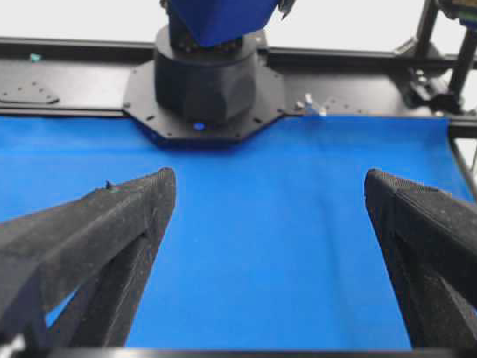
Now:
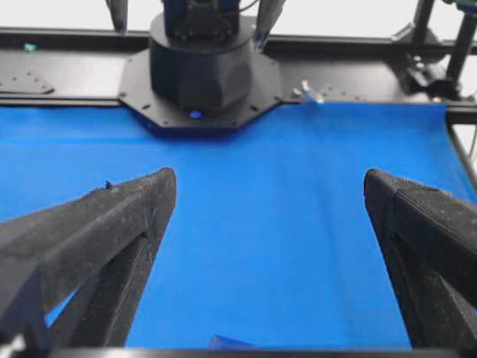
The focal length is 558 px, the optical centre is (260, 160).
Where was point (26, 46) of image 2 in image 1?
[32, 57]
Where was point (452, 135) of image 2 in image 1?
[454, 149]
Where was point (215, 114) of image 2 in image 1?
[219, 125]
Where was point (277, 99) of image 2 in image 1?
[281, 111]
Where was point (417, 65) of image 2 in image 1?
[419, 79]
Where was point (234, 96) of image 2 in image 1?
[238, 108]
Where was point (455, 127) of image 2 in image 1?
[457, 141]
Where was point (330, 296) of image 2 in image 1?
[332, 308]
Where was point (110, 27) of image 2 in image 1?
[115, 38]
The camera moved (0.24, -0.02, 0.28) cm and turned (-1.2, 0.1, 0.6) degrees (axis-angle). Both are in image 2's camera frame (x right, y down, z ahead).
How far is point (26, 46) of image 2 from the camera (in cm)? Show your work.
In image 1: (32, 57)
Lens distortion: small
With the camera's turn undone = (32, 57) rotated by (1.2, -0.1, -0.6) degrees = (29, 47)
Shift in x = 29 - 26 = 3 px, too small to triangulate
Estimated depth ≈ 79.4 cm
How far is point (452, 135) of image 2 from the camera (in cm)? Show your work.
In image 1: (454, 149)
Lens distortion: small
With the camera's turn undone = (454, 149) rotated by (1.2, -0.1, -0.6) degrees = (453, 135)
Shift in x = 453 - 452 = 1 px, too small to triangulate
Estimated depth ≈ 70.4 cm
